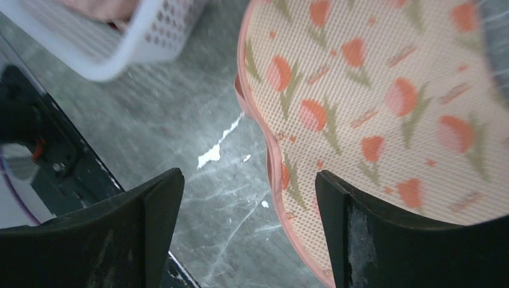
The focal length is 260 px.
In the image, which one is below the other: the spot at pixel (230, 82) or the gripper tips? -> The gripper tips appear below the spot at pixel (230, 82) in the image.
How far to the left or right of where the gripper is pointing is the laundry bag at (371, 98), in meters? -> 0.09 meters right, approximately.
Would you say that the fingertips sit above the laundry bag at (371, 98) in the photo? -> No.
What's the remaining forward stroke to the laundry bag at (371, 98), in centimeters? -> The laundry bag at (371, 98) is 8 centimeters ahead.
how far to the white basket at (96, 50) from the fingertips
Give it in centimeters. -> 20 centimeters, roughly.
